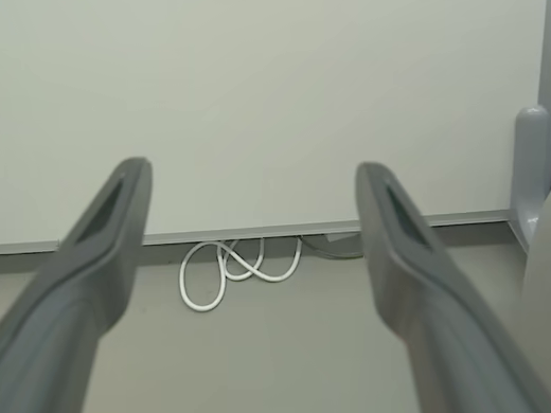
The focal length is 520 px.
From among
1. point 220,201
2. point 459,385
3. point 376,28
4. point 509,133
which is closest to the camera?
point 459,385

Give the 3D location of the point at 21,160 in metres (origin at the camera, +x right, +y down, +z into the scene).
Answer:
(-0.376, -0.068, 0.753)

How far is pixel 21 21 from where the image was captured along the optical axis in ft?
2.063

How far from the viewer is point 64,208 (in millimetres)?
798

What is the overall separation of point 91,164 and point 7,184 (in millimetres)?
148

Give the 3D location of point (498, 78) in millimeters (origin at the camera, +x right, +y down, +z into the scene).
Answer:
(274, -157, 632)

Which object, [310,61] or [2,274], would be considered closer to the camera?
[310,61]

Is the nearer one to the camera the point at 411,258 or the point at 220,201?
the point at 411,258

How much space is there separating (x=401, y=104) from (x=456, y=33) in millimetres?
108

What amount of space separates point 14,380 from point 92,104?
682 millimetres

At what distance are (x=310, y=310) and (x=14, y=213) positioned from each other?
0.485 m

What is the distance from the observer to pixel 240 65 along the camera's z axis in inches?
25.32

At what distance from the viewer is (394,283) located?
3.34 inches

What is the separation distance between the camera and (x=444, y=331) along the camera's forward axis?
0.241 feet

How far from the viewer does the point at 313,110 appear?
2.211 ft

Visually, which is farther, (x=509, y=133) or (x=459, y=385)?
(x=509, y=133)

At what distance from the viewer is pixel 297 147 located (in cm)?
70.7

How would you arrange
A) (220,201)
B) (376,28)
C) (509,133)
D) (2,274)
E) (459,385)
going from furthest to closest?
(2,274)
(220,201)
(509,133)
(376,28)
(459,385)

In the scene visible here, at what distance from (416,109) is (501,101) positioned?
0.104 meters

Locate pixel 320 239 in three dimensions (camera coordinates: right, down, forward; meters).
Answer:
(0.073, 0.053, 0.862)

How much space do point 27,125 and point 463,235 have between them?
2.224ft

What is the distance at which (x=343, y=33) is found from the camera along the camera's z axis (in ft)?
2.005

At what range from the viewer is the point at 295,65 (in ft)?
2.094
